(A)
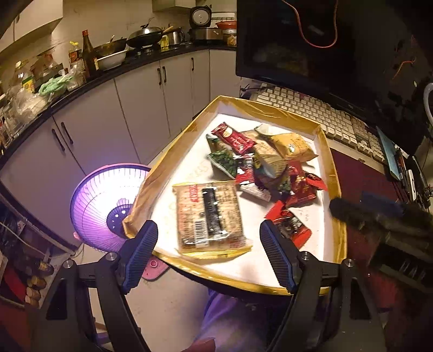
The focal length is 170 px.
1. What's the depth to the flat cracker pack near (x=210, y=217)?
approx. 17.0 cm
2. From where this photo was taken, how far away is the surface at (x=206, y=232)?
approx. 15.8 cm
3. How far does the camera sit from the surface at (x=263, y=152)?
approx. 25.7 cm
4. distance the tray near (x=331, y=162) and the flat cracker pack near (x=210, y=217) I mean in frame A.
approx. 20.7 cm
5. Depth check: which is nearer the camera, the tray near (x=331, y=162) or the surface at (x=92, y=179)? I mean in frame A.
the tray near (x=331, y=162)
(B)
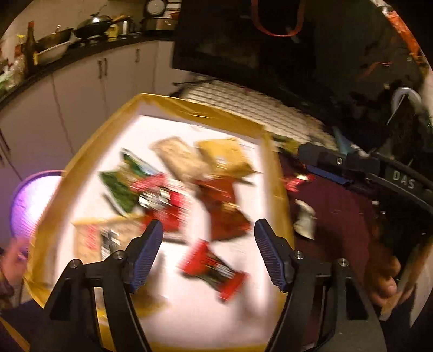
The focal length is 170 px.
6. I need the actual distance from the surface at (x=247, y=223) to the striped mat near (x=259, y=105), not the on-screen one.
approx. 28.4 cm
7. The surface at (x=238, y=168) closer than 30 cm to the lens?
yes
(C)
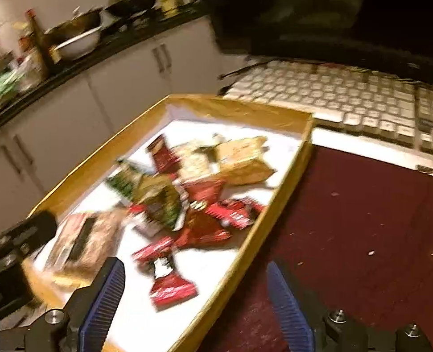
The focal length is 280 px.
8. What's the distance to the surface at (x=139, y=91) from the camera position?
approx. 116.0 cm
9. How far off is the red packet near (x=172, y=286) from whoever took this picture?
approx. 20.4 cm
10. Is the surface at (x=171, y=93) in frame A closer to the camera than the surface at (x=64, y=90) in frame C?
no
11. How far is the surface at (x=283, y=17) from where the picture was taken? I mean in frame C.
approx. 39.4 cm
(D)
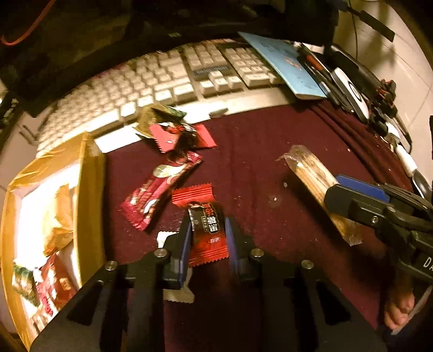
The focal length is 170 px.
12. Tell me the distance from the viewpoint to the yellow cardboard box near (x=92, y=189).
approx. 13.1 cm
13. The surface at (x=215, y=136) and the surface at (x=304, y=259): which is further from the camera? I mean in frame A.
the surface at (x=215, y=136)
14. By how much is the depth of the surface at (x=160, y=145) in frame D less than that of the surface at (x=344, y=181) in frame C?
13.9 cm
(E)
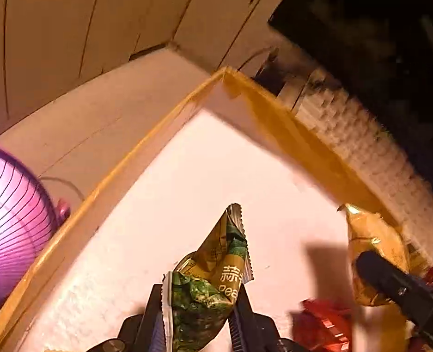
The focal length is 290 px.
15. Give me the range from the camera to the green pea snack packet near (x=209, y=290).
approx. 9.2 cm
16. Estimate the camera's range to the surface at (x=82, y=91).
approx. 115.5 cm
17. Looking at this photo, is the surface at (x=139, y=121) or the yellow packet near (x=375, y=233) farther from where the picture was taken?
the surface at (x=139, y=121)
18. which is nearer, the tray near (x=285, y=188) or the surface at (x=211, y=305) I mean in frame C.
the surface at (x=211, y=305)
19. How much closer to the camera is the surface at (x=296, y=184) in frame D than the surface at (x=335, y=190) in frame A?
4.0 cm
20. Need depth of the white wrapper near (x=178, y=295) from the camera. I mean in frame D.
approx. 9.7 cm
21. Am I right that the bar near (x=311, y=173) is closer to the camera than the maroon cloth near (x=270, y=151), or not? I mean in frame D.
yes
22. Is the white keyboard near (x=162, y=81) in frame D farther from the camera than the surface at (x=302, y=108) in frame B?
no
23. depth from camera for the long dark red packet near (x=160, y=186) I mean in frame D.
approx. 14.0 cm
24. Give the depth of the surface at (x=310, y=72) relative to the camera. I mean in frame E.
approx. 32.1 cm
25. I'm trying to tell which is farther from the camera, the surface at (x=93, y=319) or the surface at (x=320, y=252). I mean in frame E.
the surface at (x=320, y=252)
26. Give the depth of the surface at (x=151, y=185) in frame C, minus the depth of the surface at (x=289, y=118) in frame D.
5.8 cm
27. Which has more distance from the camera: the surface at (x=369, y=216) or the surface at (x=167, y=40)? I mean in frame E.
the surface at (x=167, y=40)
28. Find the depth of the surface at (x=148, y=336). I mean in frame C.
approx. 18.5 cm
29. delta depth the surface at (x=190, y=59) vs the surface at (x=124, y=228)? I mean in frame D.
approx. 7.5 cm
